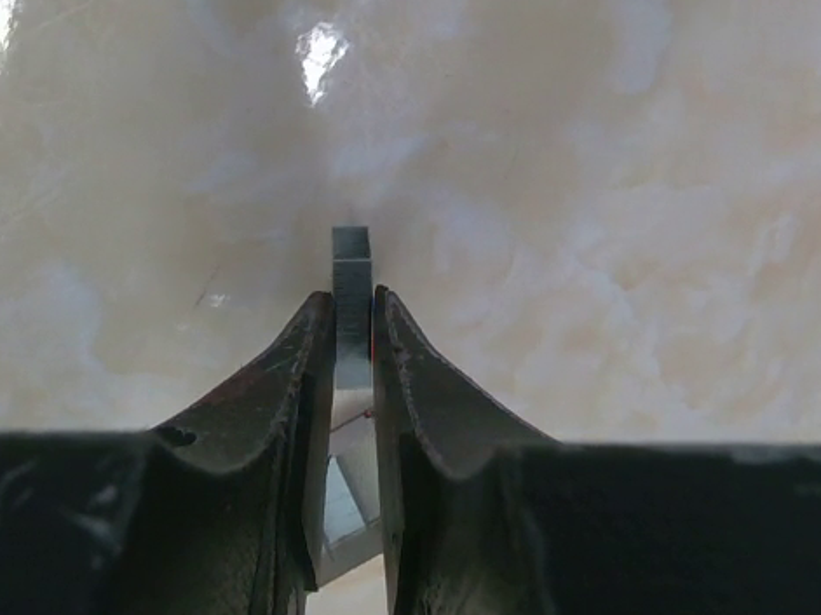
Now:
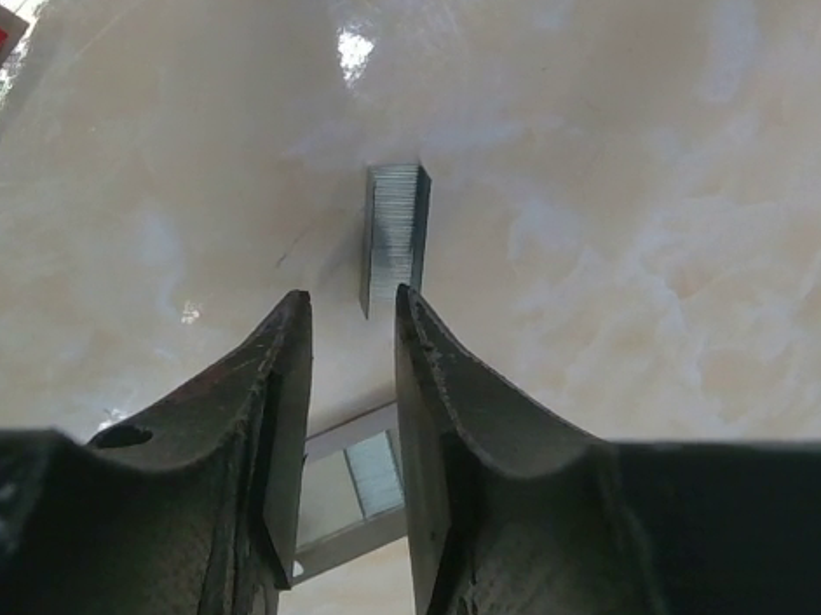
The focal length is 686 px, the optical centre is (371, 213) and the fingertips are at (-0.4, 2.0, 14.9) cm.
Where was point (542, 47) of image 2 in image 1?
[442, 55]
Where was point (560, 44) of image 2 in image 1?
[459, 49]
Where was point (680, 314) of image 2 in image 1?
[627, 306]
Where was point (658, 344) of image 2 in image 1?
[608, 338]
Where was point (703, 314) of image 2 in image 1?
[651, 304]
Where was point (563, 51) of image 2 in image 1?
[464, 56]
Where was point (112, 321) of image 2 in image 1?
[32, 377]
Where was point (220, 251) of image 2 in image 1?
[135, 296]
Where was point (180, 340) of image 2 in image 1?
[107, 389]
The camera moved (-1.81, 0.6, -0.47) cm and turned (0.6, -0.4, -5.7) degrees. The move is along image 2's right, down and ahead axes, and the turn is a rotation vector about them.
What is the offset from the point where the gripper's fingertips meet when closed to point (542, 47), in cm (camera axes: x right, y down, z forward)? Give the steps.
Match in image 1: (442, 55)
Lens distortion: small
Corrected for the turn = (442, 55) rotated by (-0.6, 0.4, 5.7) degrees = (462, 70)
Parallax in x = 462 - 542 = -80 px
Pixels from centre = 462 - 371 = 91 px
Depth = (focal length * move right - pixels from centre * move ahead) / parallax = (686 * (-1.81) - 91 * (-0.47)) / (-80) = (-1241.66 - (-42.77)) / (-80) = -1198.89 / (-80) = 15.0 cm
Right of the camera = (x - centre x) * depth / focal length = (542 - 371) * 15.0 / 686 = 3.7 cm
Down from the camera = (y - centre y) * depth / focal length = (47 - 213) * 15.0 / 686 = -3.6 cm
Offset = (right, down, depth) - fingertips = (3.7, -3.6, 15.0) - (-0.4, 2.0, 14.9) = (4.1, -5.6, 0.1) cm
If I closed now, would that point be between the fingertips? no
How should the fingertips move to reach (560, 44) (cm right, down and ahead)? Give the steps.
Match in image 1: (459, 49)
Lens distortion: small
Corrected for the turn = (459, 49) rotated by (-0.6, 0.4, 5.7) degrees = (479, 66)
Parallax in x = 479 - 560 = -81 px
Pixels from centre = 479 - 371 = 108 px
Depth = (focal length * move right - pixels from centre * move ahead) / parallax = (686 * (-1.81) - 108 * (-0.47)) / (-81) = (-1241.66 - (-50.76)) / (-81) = -1190.9 / (-81) = 14.7 cm
Right of the camera = (x - centre x) * depth / focal length = (560 - 371) * 14.7 / 686 = 4.0 cm
Down from the camera = (y - centre y) * depth / focal length = (44 - 213) * 14.7 / 686 = -3.6 cm
Offset = (right, down, depth) - fingertips = (4.0, -3.6, 14.7) - (-0.4, 2.0, 14.9) = (4.4, -5.6, -0.2) cm
If I closed now, would that point be between the fingertips? no
